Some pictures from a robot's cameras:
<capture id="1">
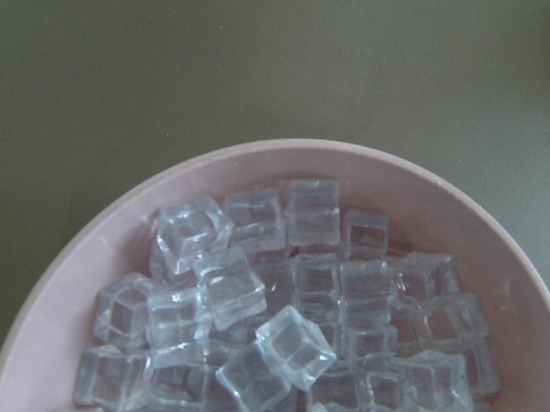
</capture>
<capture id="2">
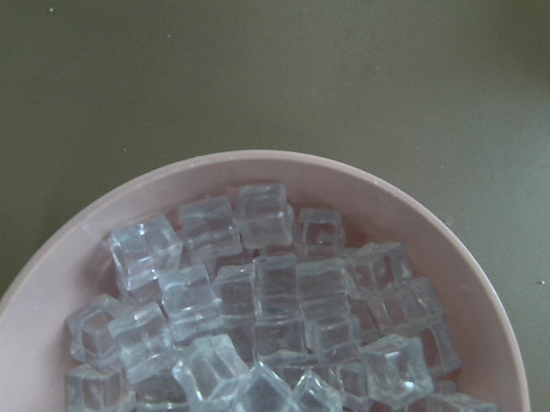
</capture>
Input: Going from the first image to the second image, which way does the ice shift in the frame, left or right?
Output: left
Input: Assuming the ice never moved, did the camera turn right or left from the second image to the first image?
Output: left
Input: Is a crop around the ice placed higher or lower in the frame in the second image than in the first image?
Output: higher
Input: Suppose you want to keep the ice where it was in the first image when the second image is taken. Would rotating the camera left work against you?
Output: no
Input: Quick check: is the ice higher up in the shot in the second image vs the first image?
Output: yes
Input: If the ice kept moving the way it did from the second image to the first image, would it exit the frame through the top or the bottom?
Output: the bottom
